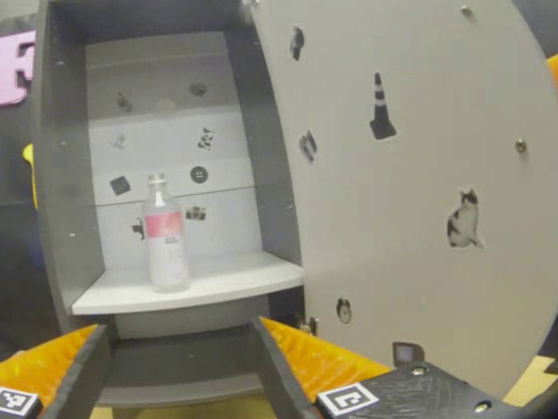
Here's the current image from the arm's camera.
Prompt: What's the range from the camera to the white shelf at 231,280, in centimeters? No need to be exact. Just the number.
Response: 54

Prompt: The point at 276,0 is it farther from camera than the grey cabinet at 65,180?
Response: No.

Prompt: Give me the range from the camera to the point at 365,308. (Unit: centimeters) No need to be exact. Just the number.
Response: 34

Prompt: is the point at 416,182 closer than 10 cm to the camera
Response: No.

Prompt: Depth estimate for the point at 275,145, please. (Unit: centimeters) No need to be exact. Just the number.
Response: 58

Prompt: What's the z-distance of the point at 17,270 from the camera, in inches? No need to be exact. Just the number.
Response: 29

